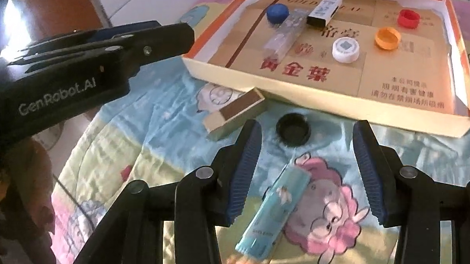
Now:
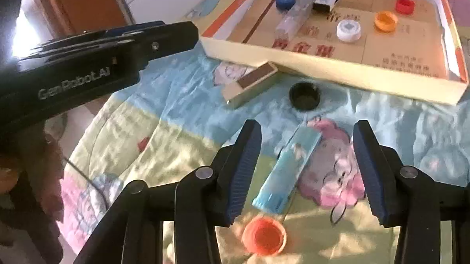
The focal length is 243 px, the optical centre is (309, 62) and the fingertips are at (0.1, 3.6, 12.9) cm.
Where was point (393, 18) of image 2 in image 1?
[396, 34]
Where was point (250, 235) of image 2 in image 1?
out of view
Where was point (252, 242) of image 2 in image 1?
out of view
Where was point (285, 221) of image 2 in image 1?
out of view
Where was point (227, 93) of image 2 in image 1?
[209, 124]
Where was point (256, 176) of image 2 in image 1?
[240, 218]
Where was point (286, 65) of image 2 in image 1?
[274, 92]
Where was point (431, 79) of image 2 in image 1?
[435, 109]
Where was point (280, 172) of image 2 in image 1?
[264, 218]
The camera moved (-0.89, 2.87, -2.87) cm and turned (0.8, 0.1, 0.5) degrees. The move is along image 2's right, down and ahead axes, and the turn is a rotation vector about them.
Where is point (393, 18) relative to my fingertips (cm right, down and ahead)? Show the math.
Same point in image 1: (396, 34)
Lens distortion: too large to triangulate
Depth by eye ~ 30.4 cm
Right of the camera ~ 11.2 cm
Down from the camera ~ -5.9 cm
Offset = (right, down, depth) - fingertips = (11.2, -5.9, 30.4) - (0.1, 3.6, 12.9) = (11.1, -9.5, 17.5) cm
If I closed now, would that point be between the fingertips? no
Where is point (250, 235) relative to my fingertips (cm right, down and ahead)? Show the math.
Same point in image 1: out of view, so can't triangulate
Depth by eye ~ 13.8 cm
Right of the camera ~ -4.2 cm
Down from the camera ~ 12.4 cm
Offset = (right, down, depth) - fingertips = (-4.2, 12.4, 13.8) - (0.1, 3.6, 12.9) = (-4.3, 8.8, 0.9) cm
If I closed now, would that point be between the fingertips? no
